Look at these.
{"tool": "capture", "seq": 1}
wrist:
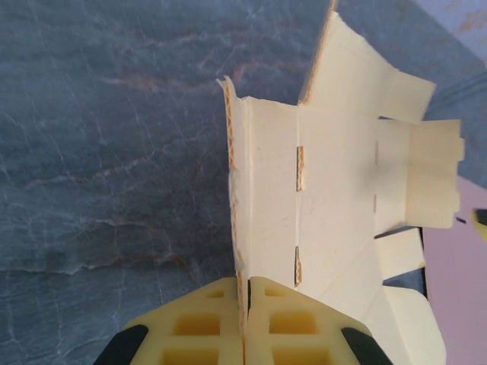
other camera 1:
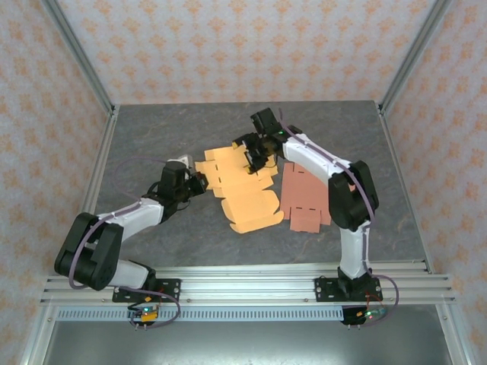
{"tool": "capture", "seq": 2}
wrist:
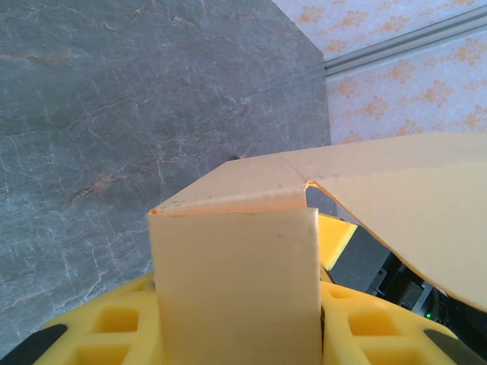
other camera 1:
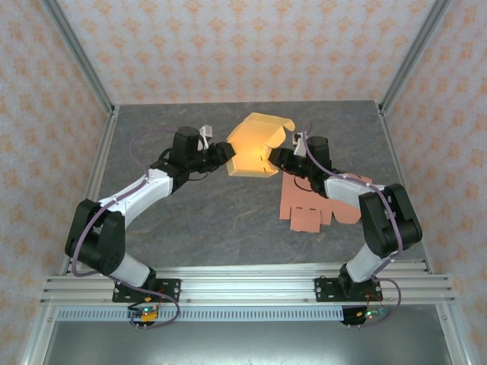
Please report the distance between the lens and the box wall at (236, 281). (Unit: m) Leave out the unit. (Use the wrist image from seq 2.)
0.062
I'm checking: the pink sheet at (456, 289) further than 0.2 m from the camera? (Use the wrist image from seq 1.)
Yes
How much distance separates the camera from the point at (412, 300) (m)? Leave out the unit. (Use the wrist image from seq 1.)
0.261
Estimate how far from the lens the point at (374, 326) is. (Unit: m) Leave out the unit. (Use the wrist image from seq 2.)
0.065
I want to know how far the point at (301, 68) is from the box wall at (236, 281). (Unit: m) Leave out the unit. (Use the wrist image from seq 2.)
0.610
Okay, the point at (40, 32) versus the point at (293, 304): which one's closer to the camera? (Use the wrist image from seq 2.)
point at (293, 304)
